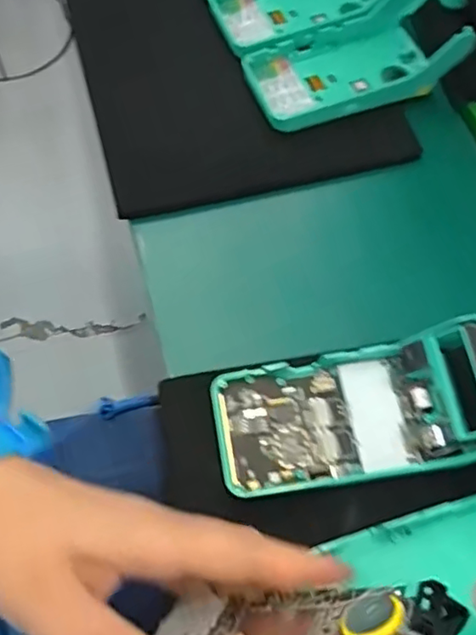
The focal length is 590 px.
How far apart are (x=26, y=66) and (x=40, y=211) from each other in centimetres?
38.4

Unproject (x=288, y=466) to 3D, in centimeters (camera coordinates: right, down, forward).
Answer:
(3.0, 8.8, 35.1)

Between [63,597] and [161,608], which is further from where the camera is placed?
[161,608]

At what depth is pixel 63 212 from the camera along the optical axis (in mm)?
1665

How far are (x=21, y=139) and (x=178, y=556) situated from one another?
59.87 inches

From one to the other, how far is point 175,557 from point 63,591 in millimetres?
45

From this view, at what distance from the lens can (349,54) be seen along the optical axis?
49.4cm

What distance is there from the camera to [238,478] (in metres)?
0.34

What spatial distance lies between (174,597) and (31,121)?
1487mm

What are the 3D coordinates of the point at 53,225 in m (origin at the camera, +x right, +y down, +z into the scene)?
(-0.532, -0.266, 1.668)

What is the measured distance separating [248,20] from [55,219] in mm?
1276

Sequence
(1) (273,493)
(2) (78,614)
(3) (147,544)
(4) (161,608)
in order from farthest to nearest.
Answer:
(1) (273,493) → (4) (161,608) → (3) (147,544) → (2) (78,614)

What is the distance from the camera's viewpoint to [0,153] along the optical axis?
5.061 feet

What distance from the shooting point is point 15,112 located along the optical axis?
4.932ft

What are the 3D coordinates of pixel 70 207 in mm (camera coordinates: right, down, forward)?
(-481, -318, 1667)

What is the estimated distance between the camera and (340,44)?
494 mm

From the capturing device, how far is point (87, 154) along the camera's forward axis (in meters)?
1.61

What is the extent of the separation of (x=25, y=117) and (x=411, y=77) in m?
1.31

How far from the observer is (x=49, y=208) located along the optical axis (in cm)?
164.8

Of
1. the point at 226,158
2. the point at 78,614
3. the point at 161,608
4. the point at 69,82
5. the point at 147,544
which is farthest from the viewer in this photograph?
the point at 69,82

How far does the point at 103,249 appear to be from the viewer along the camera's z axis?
1.73 meters

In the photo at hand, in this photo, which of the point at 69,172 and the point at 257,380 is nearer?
the point at 257,380

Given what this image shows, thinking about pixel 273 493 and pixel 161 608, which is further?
pixel 273 493
